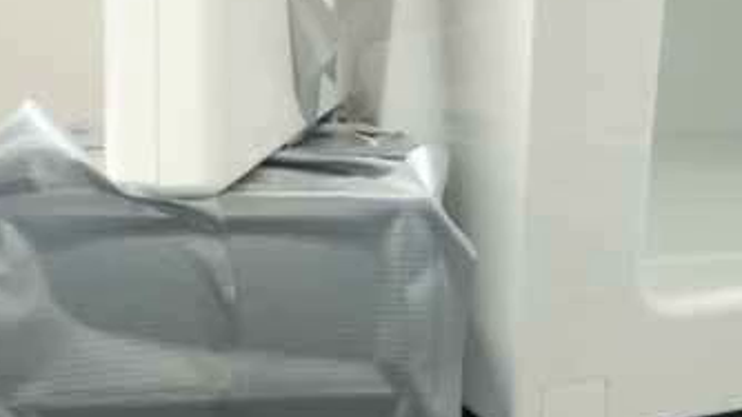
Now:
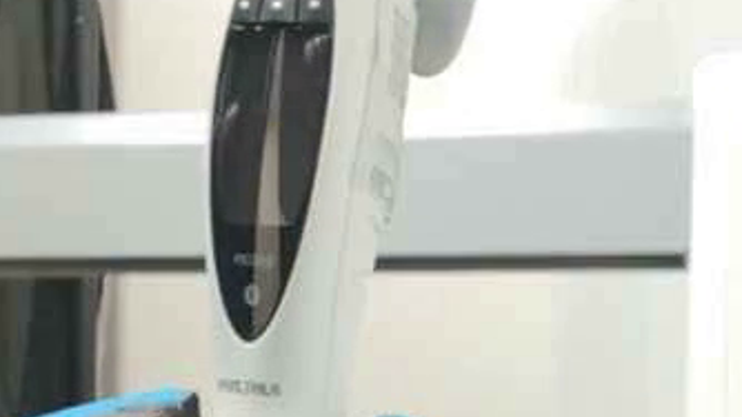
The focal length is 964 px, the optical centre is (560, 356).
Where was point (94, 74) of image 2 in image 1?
out of view
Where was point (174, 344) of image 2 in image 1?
out of view
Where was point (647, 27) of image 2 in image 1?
out of view
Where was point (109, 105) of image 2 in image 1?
out of view
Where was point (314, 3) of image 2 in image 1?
out of view
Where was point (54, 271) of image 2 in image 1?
out of view
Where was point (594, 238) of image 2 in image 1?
out of view
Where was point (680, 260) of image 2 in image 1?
out of view
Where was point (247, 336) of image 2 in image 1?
out of view
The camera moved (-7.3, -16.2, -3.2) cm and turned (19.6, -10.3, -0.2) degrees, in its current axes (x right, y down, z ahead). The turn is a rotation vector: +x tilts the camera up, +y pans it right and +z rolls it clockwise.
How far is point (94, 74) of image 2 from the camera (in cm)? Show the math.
Match in image 1: out of view, so can't triangulate
Estimated depth: about 120.5 cm
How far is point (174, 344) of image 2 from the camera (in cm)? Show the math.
Match in image 1: out of view, so can't triangulate
Estimated depth: about 122.0 cm
